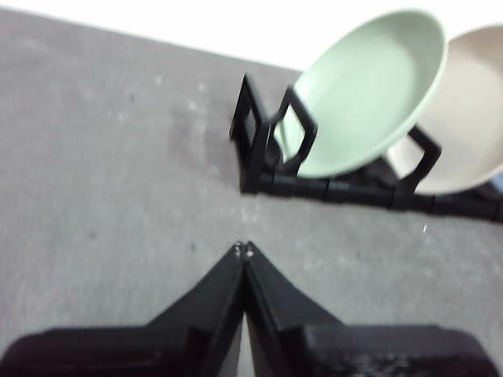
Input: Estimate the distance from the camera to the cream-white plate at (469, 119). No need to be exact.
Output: 16in
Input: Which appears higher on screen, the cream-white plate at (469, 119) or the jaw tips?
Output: the cream-white plate at (469, 119)
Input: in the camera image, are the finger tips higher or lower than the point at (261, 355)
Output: higher
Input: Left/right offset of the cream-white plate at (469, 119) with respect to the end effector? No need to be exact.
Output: 10in right
